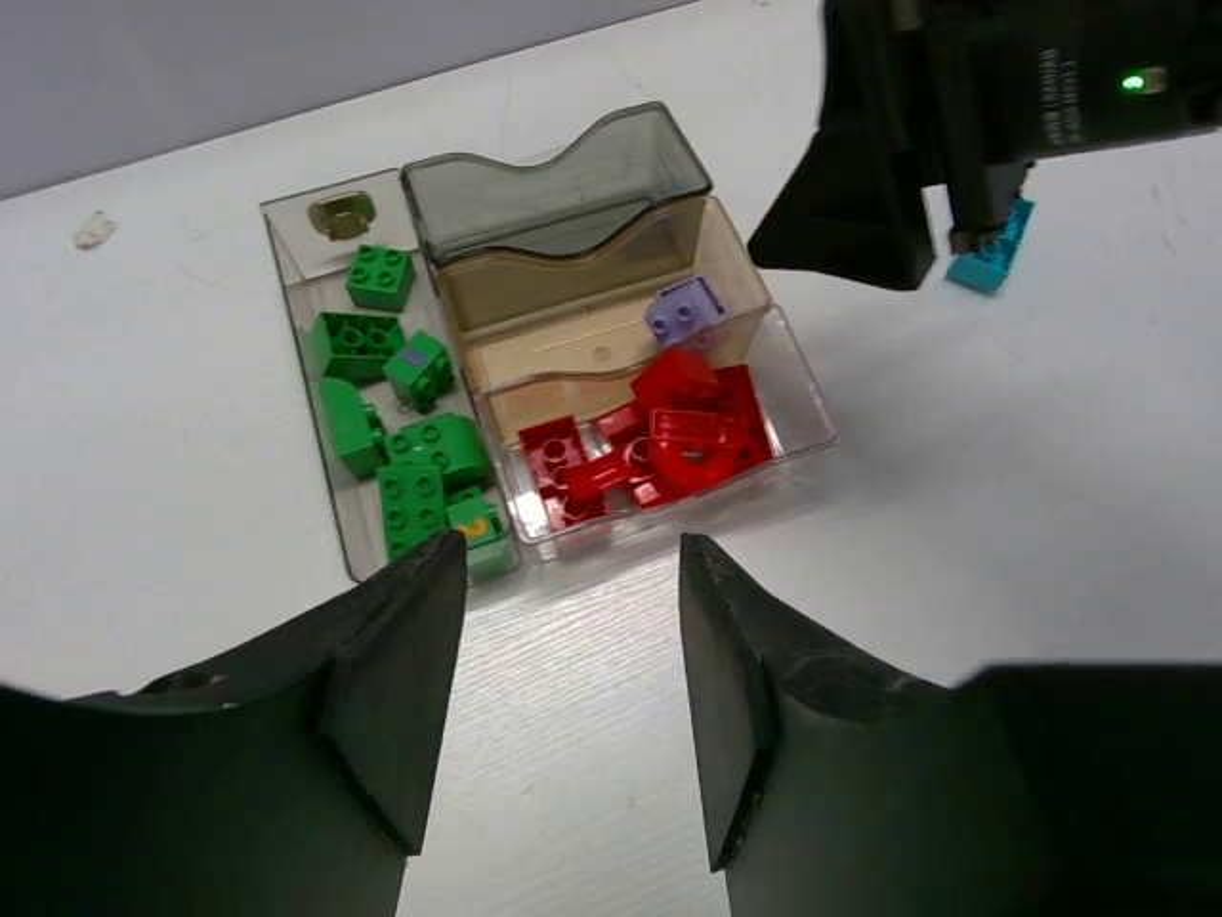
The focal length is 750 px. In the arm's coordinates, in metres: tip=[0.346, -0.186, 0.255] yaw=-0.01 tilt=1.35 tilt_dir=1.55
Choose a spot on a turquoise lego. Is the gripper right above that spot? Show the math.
Turquoise lego: pixel (982, 272)
Spot straight below the gripper: (572, 719)
Error right in the image ~ 0.246 m
Error up in the image ~ 0.255 m
Image right, in the arm's axes = (cos(yaw), sin(yaw)) = (cos(-0.01), sin(-0.01)) = (1.000, -0.010)
Image up, in the arm's axes = (-sin(yaw), cos(yaw)) = (0.010, 1.000)
Move = error right * image right + error up * image up = 0.246 * (1.000, -0.010) + 0.255 * (0.010, 1.000) = (0.249, 0.253) m
Goal = tip + move = (0.346, -0.186) + (0.249, 0.253) = (0.595, 0.067) m
Distance to move = sqrt(0.249**2 + 0.253**2) = 0.355 m
Lined up (within 0.02 m)? 0.355 >= 0.02, so no
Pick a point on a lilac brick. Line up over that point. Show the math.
Lilac brick: pixel (684, 306)
Spot straight below the gripper: (572, 719)
Error right in the image ~ 0.057 m
Error up in the image ~ 0.204 m
Image right, in the arm's axes = (cos(yaw), sin(yaw)) = (cos(-0.01), sin(-0.01)) = (1.000, -0.010)
Image up, in the arm's axes = (-sin(yaw), cos(yaw)) = (0.010, 1.000)
Move = error right * image right + error up * image up = 0.057 * (1.000, -0.010) + 0.204 * (0.010, 1.000) = (0.059, 0.203) m
Goal = tip + move = (0.346, -0.186) + (0.059, 0.203) = (0.405, 0.017) m
Distance to move = sqrt(0.059**2 + 0.203**2) = 0.211 m
Lined up to begin with (within 0.02 m)? 0.211 >= 0.02, so no
